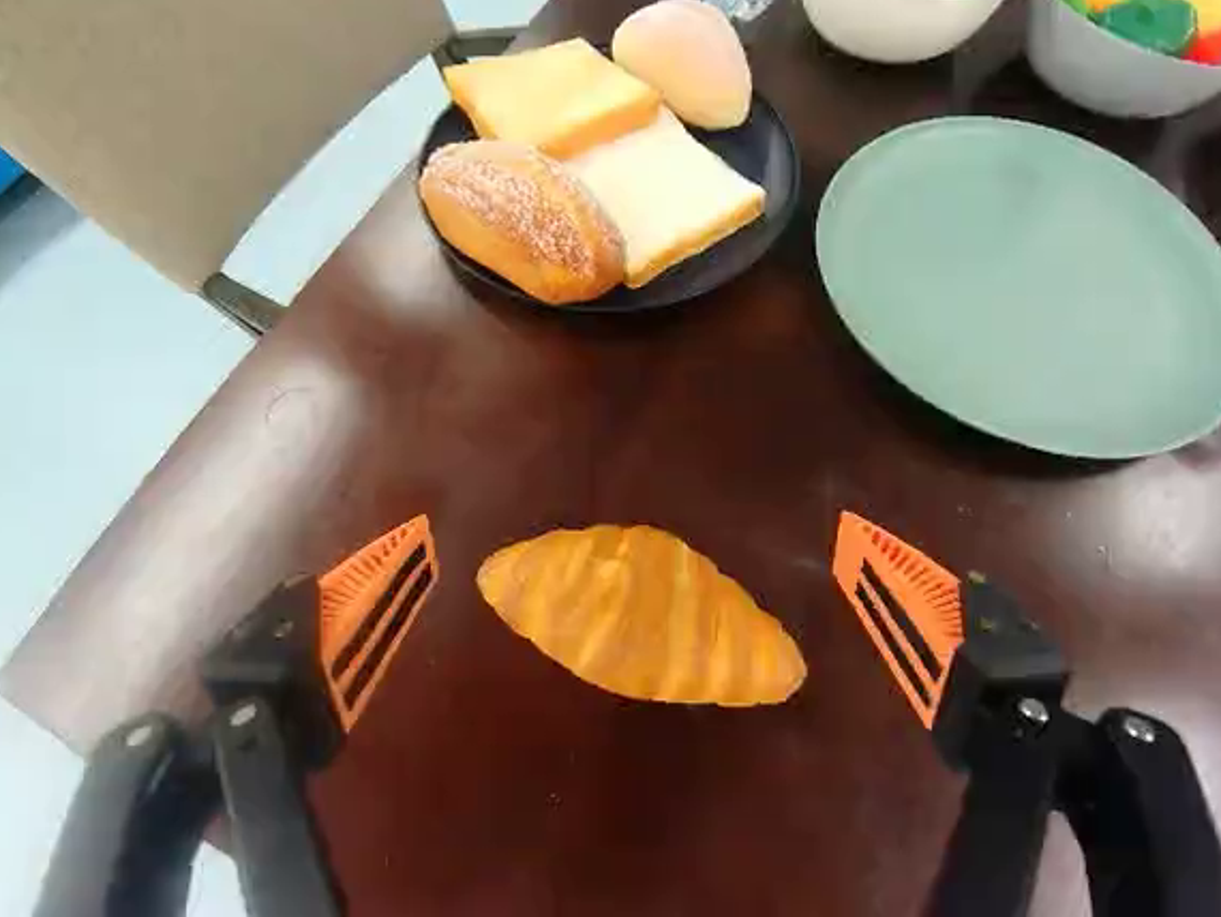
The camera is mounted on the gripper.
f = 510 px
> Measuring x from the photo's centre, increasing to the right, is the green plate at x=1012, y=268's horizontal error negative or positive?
Positive.
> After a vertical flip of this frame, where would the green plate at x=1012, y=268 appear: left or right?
Right.
